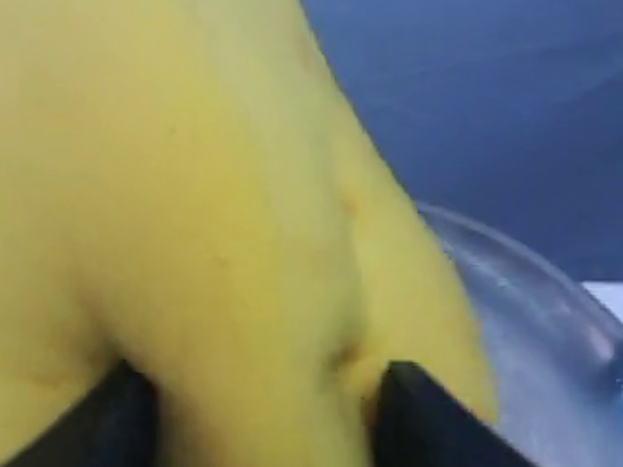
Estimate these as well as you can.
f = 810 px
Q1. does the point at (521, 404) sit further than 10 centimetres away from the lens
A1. Yes.

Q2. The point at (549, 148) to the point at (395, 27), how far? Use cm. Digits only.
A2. 13.6

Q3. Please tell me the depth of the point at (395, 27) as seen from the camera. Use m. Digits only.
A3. 0.497

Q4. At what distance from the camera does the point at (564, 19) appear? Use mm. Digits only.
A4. 484

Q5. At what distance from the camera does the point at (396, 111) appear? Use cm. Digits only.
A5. 54.1

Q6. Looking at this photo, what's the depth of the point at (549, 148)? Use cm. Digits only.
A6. 54.9

